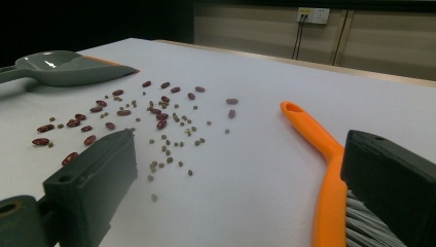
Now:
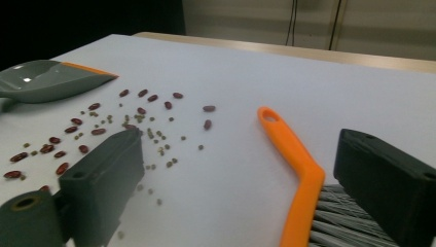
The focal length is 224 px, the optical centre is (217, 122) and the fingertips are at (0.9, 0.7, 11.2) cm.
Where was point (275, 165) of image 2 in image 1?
[301, 149]
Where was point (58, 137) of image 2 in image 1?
[84, 114]
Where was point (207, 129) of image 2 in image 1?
[231, 117]
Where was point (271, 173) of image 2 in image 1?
[298, 156]
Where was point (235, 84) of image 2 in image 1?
[255, 84]
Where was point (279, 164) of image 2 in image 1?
[304, 149]
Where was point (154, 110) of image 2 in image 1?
[178, 99]
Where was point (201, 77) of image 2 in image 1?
[221, 76]
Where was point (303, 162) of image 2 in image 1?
[329, 145]
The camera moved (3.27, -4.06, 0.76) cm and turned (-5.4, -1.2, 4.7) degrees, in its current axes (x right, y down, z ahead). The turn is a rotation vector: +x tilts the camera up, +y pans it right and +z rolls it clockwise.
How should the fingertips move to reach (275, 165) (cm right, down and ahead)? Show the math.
In image 1: (301, 149)
Lens distortion: small
With the camera's turn undone = (301, 149) rotated by (5.4, 1.2, -4.7) degrees = (307, 121)
Parallax in y = 121 - 165 = -44 px
Pixels from centre = 121 - 122 = -1 px
Depth = (focal length * move down - pixels from centre * move ahead) / parallax = (224 * (-4.06) - (-1) * 0.76) / (-44) = (-909.44 - (-0.76)) / (-44) = -908.68 / (-44) = 20.7 cm
Right of the camera = (x - centre x) * depth / focal length = (275 - 217) * 20.7 / 224 = 5.4 cm
Down from the camera = (y - centre y) * depth / focal length = (165 - 122) * 20.7 / 224 = 4.0 cm
Offset = (right, down, depth) - fingertips = (5.4, 4.0, 20.7) - (0.9, 0.7, 11.2) = (4.5, 3.3, 9.5) cm
Would the fingertips close on that exact spot? no
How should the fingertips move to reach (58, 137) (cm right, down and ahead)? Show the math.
In image 1: (84, 114)
Lens distortion: small
With the camera's turn undone = (84, 114) rotated by (5.4, 1.2, -4.7) degrees = (88, 104)
Parallax in y = 104 - 137 = -33 px
Pixels from centre = 104 - 122 = -18 px
Depth = (focal length * move down - pixels from centre * move ahead) / parallax = (224 * (-4.06) - (-18) * 0.76) / (-33) = (-909.44 - (-13.68)) / (-33) = -895.76 / (-33) = 27.1 cm
Right of the camera ≈ -19.5 cm
Down from the camera ≈ 1.8 cm
Offset = (right, down, depth) - fingertips = (-19.5, 1.8, 27.1) - (0.9, 0.7, 11.2) = (-20.4, 1.1, 15.9) cm
Would the fingertips close on that exact spot? no
